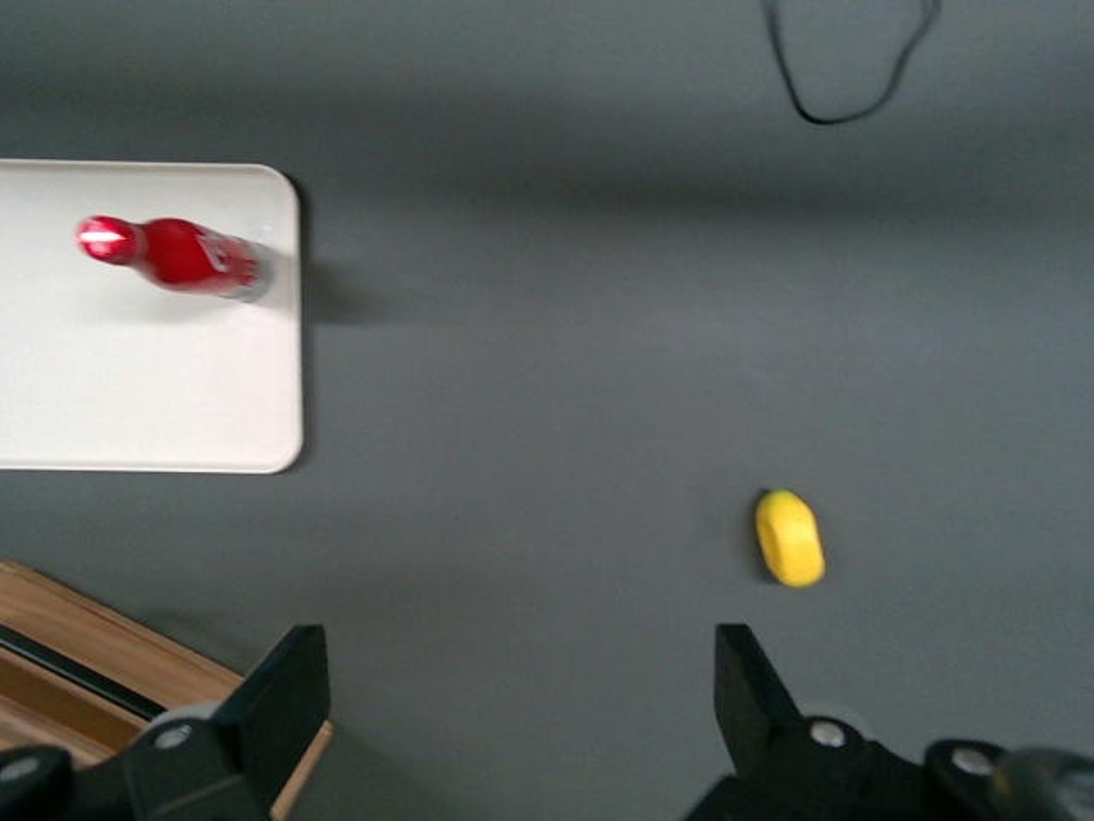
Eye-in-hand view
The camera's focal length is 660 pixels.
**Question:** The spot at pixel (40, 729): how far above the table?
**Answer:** approximately 5.9 inches

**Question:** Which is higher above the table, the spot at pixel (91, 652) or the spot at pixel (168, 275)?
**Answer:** the spot at pixel (168, 275)

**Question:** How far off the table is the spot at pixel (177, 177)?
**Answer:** approximately 0.0 inches

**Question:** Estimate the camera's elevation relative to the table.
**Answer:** approximately 23.3 inches

